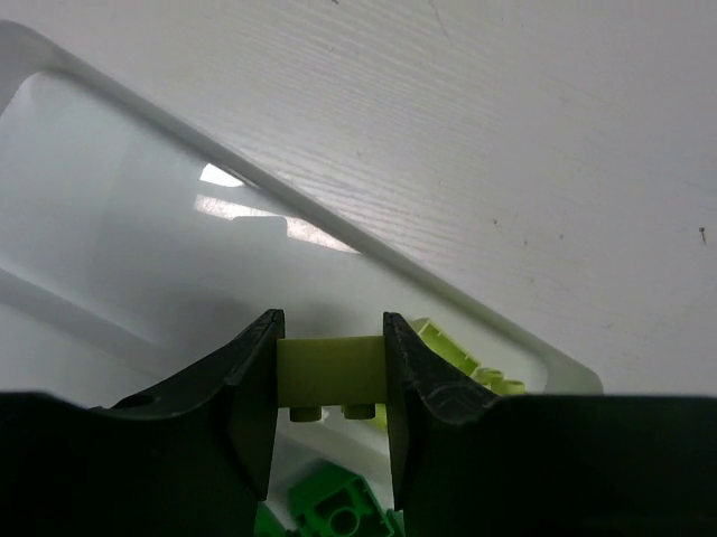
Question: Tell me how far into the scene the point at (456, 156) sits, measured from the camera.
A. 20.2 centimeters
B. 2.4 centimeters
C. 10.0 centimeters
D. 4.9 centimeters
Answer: A

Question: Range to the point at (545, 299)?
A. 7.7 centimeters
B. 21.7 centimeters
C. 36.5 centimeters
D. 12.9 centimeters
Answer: B

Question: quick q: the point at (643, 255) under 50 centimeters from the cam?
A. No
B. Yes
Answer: B

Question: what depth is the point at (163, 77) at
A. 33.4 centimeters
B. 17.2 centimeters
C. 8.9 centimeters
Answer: B

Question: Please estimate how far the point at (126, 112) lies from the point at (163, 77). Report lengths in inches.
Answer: 0.8 inches

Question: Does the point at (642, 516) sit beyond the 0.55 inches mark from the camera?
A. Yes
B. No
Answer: A

